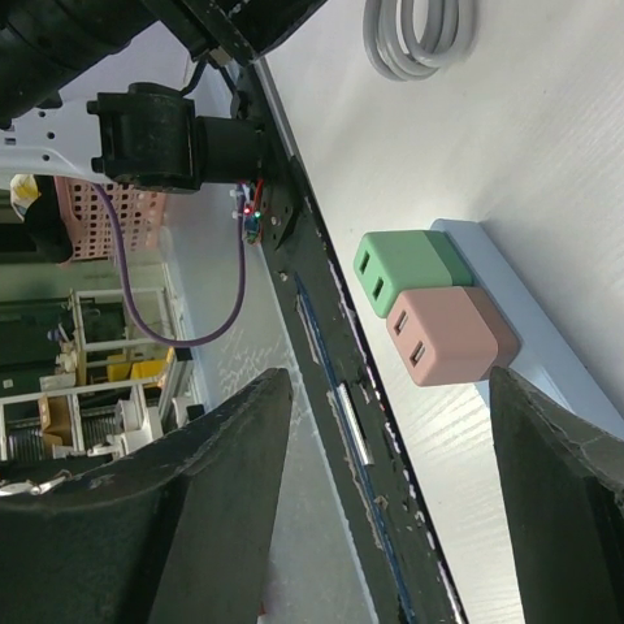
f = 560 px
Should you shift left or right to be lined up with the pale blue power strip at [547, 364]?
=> right
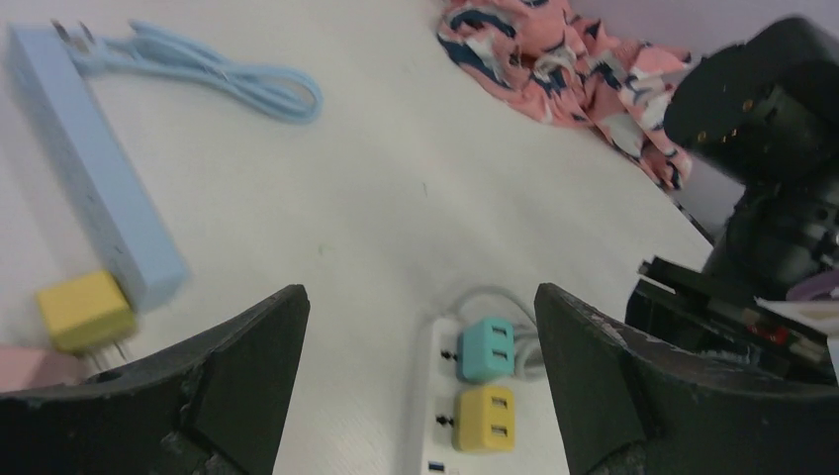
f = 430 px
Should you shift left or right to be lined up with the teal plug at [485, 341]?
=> right
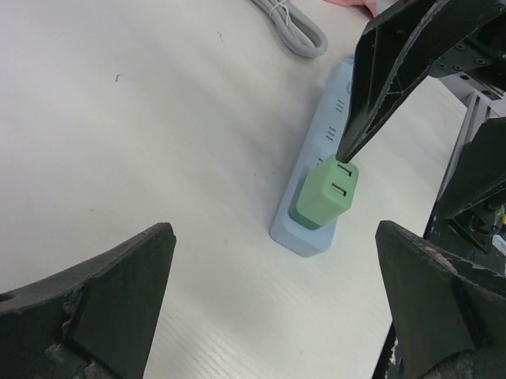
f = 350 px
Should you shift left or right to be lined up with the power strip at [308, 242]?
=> right
